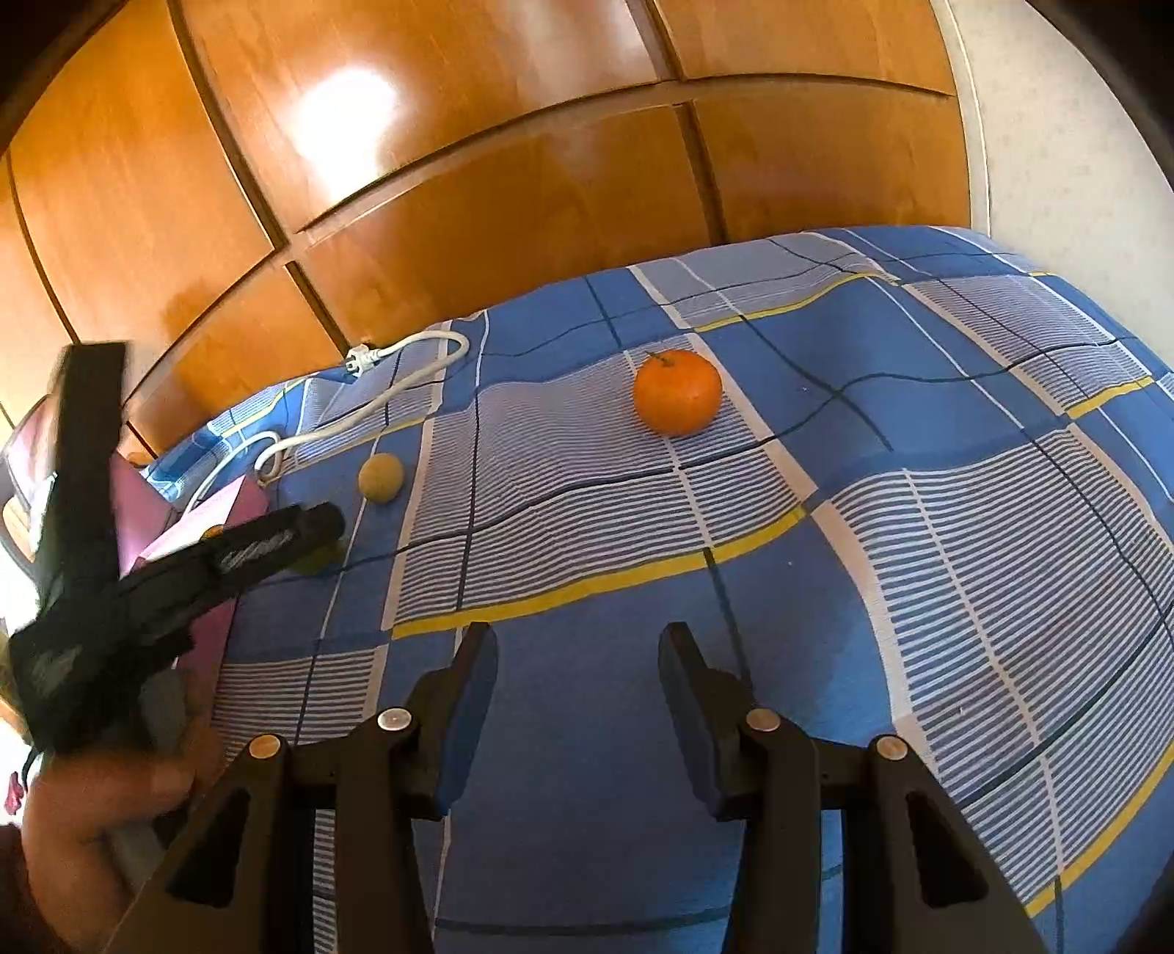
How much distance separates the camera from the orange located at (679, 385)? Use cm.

about 17.4 centimetres

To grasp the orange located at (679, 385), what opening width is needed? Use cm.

about 3.7 centimetres

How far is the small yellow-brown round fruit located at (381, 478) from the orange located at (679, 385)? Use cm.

about 16.0 centimetres

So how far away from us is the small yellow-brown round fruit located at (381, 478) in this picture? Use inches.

about 9.0 inches

